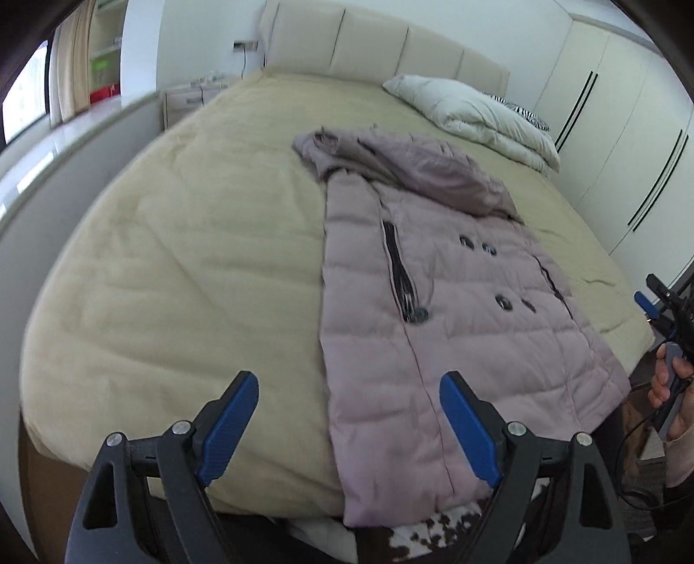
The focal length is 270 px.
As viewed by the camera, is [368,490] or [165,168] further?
[165,168]

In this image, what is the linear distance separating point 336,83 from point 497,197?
1.419 m

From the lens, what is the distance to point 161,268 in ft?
0.741

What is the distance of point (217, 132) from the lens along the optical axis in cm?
46.5

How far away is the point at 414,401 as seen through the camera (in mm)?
198

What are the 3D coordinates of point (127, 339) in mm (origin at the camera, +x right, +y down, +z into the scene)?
(-195, 35, 175)

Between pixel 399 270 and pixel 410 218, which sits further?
pixel 410 218

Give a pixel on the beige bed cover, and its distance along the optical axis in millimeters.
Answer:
(174, 260), 235 millimeters

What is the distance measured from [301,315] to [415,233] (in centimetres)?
18.9

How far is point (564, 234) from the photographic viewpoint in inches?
26.12

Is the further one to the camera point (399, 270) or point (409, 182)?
point (409, 182)

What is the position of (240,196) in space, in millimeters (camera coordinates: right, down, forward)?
(-141, -138, 316)

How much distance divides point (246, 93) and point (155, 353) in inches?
42.06

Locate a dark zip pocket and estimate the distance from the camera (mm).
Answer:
(401,278), 279 mm

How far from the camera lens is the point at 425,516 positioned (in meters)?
0.147

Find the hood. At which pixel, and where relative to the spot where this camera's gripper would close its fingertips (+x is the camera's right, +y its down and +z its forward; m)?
(438, 174), offset (0.145, -0.235, 0.240)

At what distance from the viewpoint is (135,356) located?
170 millimetres

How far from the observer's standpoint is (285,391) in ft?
0.639

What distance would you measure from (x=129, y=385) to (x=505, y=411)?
32.7 cm

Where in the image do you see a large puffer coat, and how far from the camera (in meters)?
(434,313), 0.257 meters

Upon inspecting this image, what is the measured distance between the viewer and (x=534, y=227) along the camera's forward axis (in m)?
0.558
